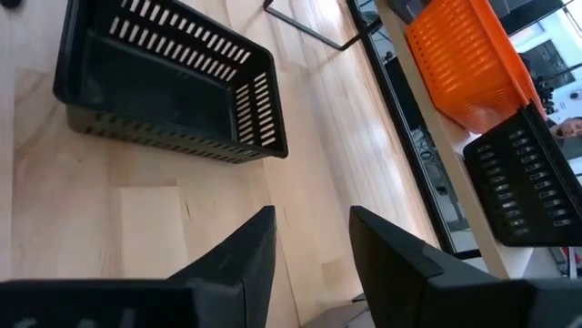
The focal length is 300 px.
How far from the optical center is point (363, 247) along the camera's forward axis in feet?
0.299

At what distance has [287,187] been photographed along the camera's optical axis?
0.313 m

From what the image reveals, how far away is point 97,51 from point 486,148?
0.317 m

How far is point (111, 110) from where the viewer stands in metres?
0.174

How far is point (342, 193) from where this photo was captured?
1.245 ft

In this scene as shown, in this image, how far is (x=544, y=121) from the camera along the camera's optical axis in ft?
0.689

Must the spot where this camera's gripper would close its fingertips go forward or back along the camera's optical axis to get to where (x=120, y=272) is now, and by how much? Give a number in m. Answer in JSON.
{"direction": "forward", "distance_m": 0.073}

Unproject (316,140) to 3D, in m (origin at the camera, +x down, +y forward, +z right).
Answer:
(-0.032, 0.384, 0.037)

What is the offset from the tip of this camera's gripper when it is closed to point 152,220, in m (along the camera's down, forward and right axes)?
(0.020, 0.097, -0.106)

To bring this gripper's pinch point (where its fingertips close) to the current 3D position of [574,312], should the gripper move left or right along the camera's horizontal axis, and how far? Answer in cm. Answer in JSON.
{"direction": "right", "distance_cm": 2.5}

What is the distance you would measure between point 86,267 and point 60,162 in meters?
0.066

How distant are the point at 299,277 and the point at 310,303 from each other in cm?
2.6

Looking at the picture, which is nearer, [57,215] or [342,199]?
[57,215]

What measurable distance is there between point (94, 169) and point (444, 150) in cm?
26.9

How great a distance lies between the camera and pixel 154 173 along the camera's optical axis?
21.9 cm

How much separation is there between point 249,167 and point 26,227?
16.8 cm

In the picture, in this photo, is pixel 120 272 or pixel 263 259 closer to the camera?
pixel 263 259

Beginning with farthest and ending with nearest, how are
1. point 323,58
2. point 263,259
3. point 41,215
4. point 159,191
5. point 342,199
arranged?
point 323,58, point 342,199, point 159,191, point 41,215, point 263,259

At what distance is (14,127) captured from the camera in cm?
17.2

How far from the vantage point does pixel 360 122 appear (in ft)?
1.631

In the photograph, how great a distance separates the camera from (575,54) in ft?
7.142

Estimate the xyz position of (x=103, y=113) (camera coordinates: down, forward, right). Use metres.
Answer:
(-0.031, 0.172, -0.109)

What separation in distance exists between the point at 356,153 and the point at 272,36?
207mm

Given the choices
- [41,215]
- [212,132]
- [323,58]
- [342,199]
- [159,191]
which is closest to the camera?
[41,215]

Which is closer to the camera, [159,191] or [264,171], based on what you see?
[159,191]

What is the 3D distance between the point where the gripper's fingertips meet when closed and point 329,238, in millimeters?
232

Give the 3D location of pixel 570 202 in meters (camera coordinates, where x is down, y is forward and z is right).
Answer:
(0.025, 0.194, 0.188)
